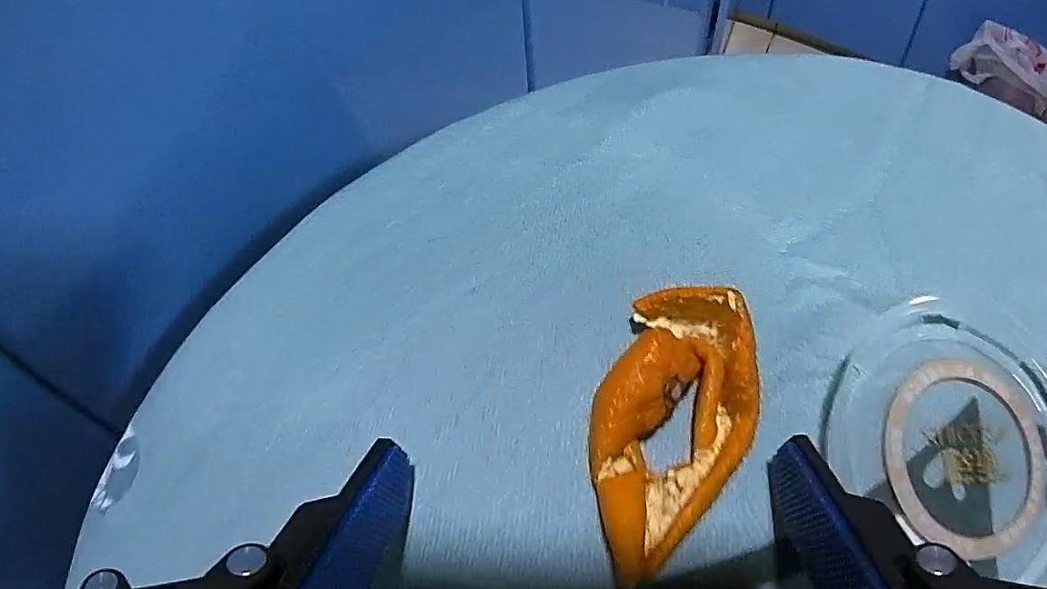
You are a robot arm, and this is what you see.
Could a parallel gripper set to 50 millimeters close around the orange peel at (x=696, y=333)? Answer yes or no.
Yes
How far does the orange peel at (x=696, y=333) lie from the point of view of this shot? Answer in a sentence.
The distance from the camera to the orange peel at (x=696, y=333) is 13.4 centimeters.
